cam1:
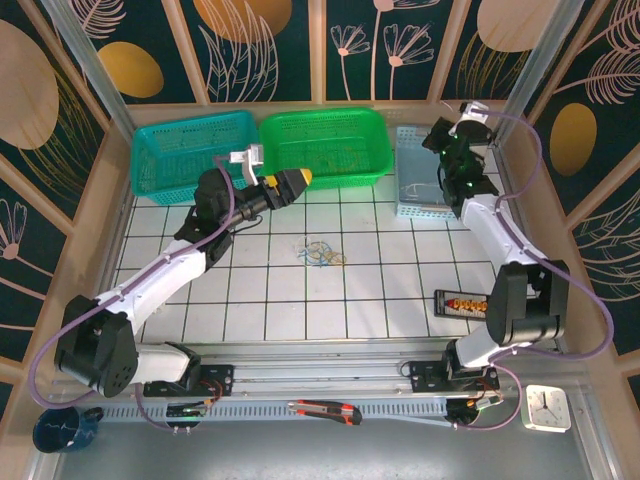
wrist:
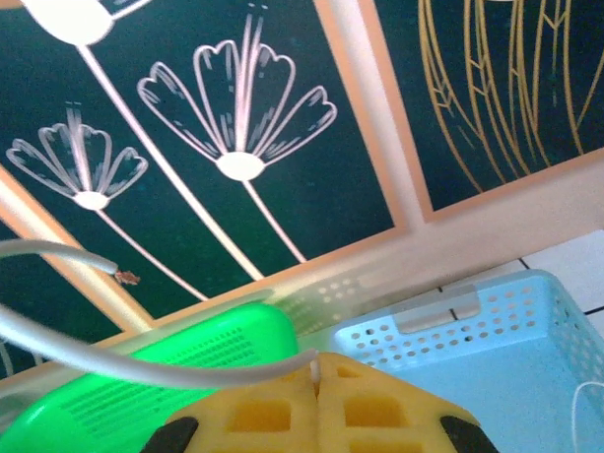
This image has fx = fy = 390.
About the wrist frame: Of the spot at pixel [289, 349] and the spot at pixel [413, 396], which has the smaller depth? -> Checking the spot at pixel [289, 349] against the spot at pixel [413, 396], the one with less depth is the spot at pixel [413, 396].
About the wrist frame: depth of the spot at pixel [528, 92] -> The range from the camera to the spot at pixel [528, 92] is 34.8 cm.
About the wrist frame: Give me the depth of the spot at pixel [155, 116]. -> From the lens, the spot at pixel [155, 116] is about 33.7 cm away.
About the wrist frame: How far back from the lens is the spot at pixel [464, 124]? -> The camera's distance to the spot at pixel [464, 124] comes out to 36.1 cm.
